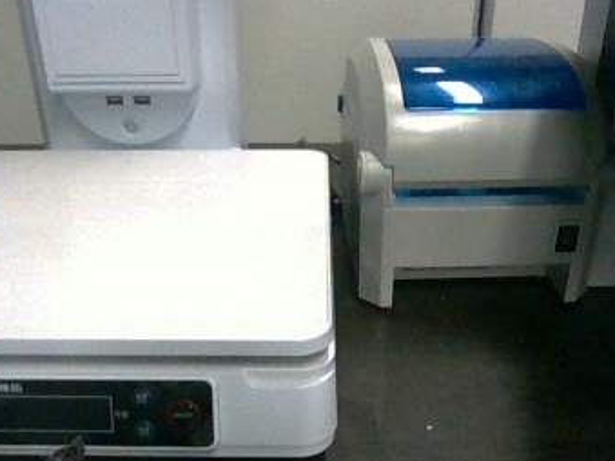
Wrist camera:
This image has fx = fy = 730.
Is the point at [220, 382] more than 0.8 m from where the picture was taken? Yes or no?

no

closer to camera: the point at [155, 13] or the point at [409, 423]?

the point at [409, 423]

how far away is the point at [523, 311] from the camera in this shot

0.544 m

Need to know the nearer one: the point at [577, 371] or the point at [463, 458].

the point at [463, 458]

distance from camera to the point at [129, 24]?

0.605 m

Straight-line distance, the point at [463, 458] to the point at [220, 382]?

0.148 m

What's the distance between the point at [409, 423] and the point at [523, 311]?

0.162 m

